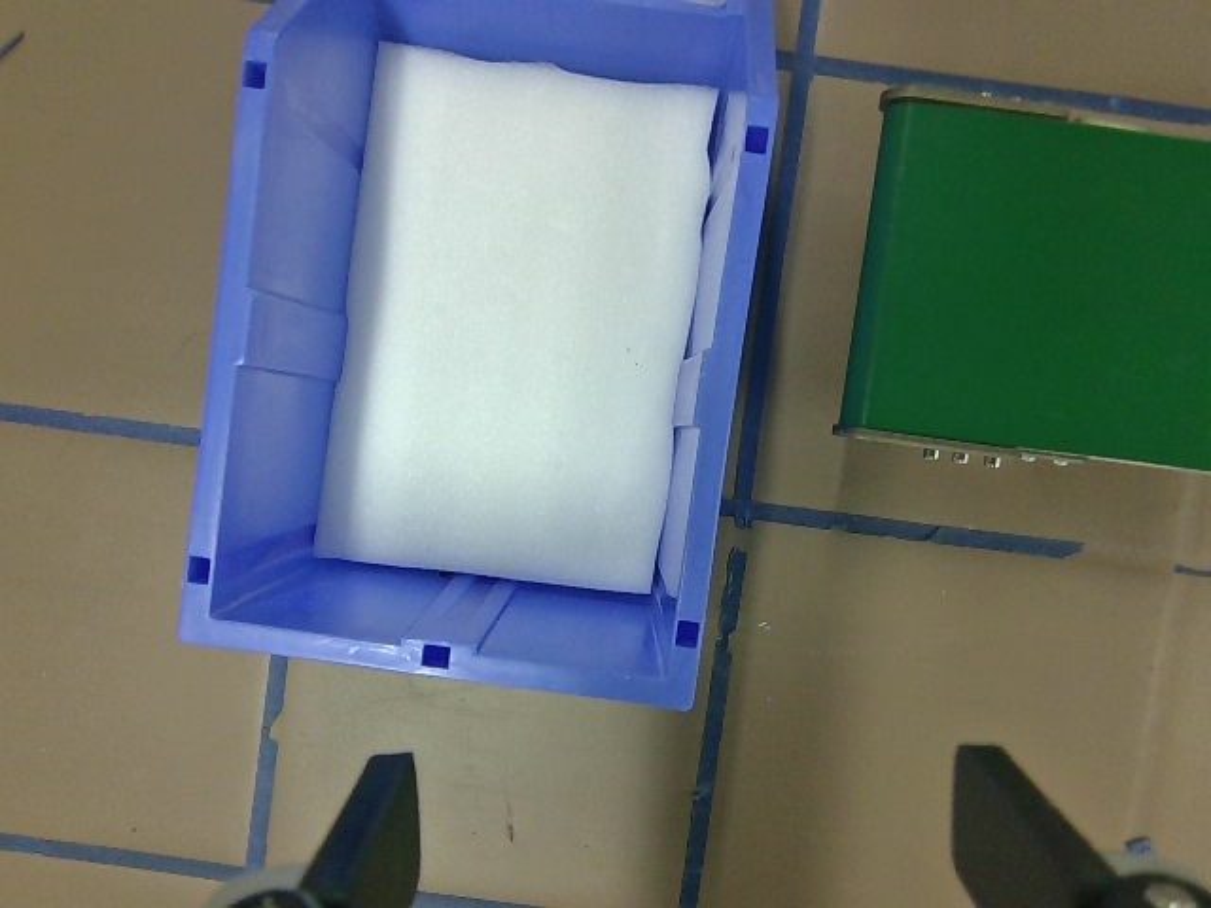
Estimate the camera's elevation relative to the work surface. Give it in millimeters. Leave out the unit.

467

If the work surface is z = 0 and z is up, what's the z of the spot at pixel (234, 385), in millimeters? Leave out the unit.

134

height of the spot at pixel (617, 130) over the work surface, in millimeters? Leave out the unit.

32

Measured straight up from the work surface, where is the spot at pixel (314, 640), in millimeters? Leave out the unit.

138

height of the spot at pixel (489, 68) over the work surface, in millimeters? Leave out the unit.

32

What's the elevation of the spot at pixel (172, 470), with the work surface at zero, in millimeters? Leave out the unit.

0

